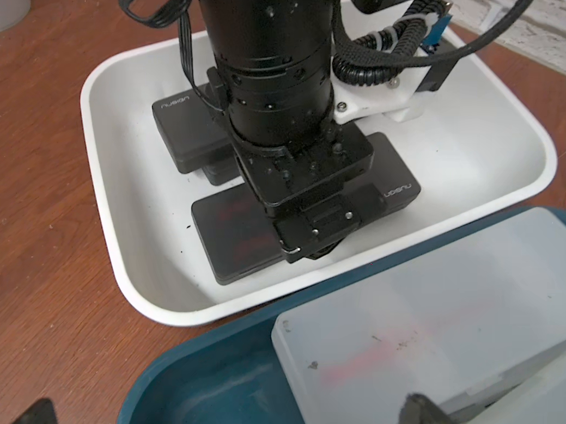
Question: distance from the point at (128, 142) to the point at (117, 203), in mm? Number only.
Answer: 103

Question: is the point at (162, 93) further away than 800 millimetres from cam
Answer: no

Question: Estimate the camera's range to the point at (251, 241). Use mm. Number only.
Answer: 299

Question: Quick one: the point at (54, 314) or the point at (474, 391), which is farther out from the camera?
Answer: point at (54, 314)

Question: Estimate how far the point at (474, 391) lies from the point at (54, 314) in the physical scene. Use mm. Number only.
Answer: 293

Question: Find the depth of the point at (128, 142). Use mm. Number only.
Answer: 347

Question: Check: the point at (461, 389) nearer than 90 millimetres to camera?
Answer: no

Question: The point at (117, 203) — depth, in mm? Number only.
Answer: 266

